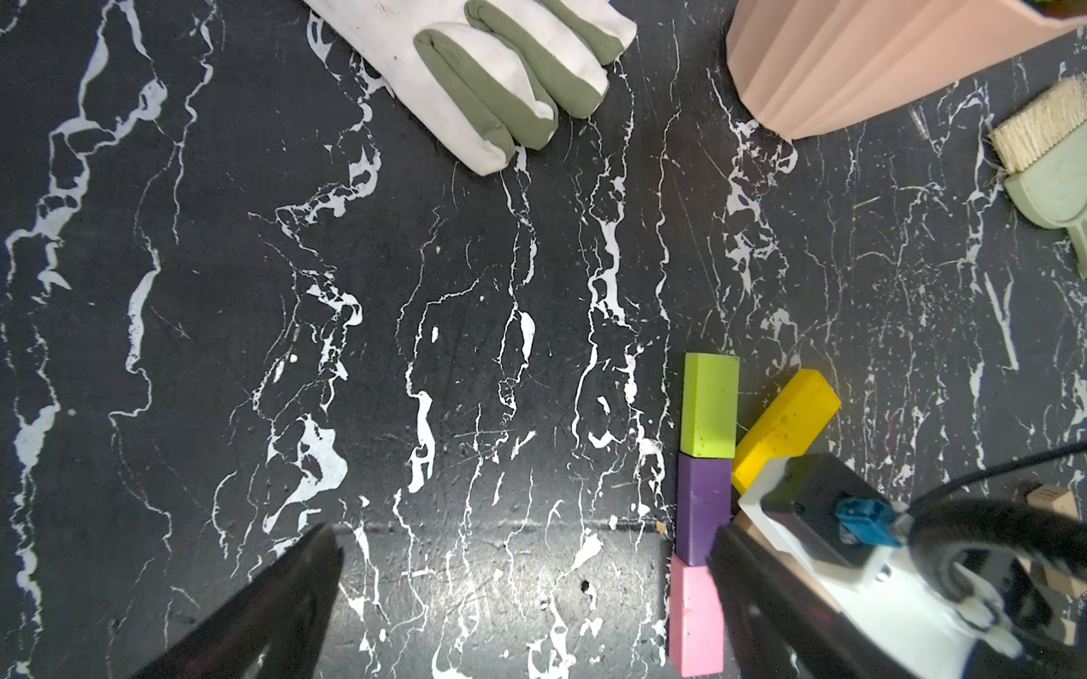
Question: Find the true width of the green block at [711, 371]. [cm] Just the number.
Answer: 3.4

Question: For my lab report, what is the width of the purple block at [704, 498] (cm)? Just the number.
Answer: 3.2

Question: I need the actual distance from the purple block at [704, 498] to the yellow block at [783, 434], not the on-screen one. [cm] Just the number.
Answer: 6.9

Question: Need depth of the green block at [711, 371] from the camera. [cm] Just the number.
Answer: 23.9

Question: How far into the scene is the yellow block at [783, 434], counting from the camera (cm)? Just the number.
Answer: 24.8

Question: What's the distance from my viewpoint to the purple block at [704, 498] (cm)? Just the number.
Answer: 23.4

